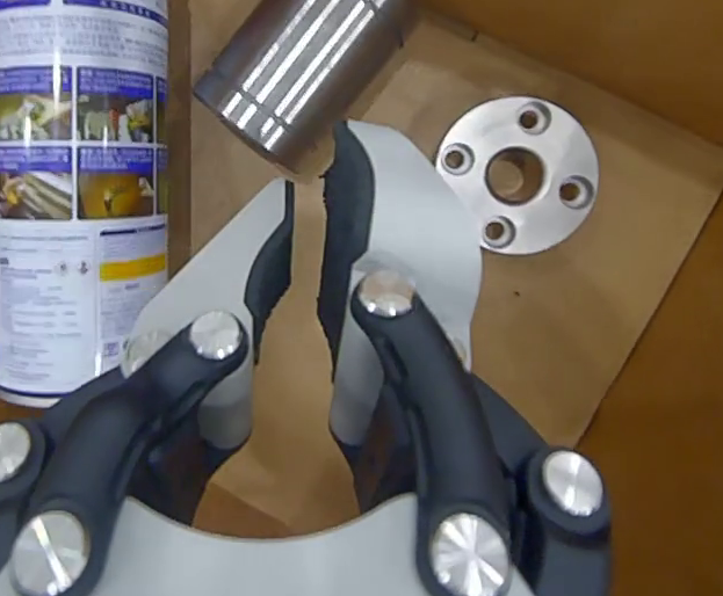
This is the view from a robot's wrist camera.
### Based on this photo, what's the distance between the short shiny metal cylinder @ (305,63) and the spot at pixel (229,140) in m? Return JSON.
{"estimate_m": 0.064}

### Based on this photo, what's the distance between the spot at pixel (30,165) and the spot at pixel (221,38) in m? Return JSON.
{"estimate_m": 0.096}

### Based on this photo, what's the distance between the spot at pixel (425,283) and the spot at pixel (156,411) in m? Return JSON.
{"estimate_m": 0.044}

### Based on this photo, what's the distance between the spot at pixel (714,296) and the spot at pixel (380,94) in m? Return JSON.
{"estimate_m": 0.140}

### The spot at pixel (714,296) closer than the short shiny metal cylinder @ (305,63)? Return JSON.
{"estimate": false}

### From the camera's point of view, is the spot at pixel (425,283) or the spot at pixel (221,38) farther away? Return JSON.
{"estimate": "spot at pixel (221,38)"}

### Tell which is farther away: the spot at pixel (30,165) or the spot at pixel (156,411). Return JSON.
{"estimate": "spot at pixel (30,165)"}

